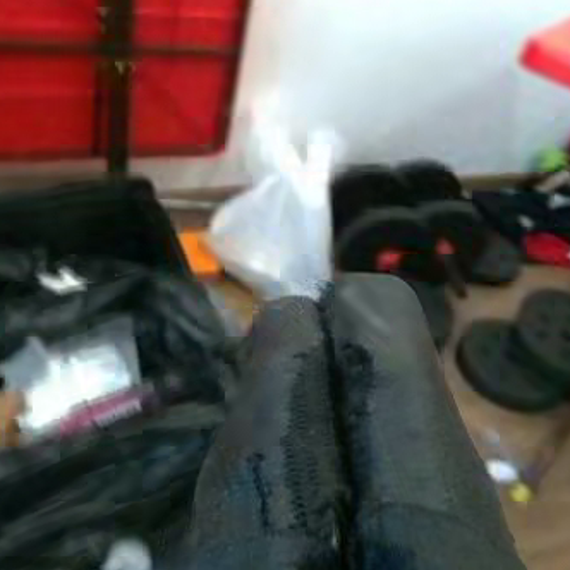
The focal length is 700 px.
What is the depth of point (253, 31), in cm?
134.6
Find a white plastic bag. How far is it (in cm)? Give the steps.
Location: (270, 234)
Edges: (222, 207), (330, 215)
Size in pixels = √((330 - 222)² + (215 - 207)²) = 108 px
True size ≈ 20.8 cm
Distance from the camera = focal length × true size / size in pixels = 700 × 20.8 / 108 = 134.8 cm
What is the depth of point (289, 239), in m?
1.32
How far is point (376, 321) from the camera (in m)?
0.08
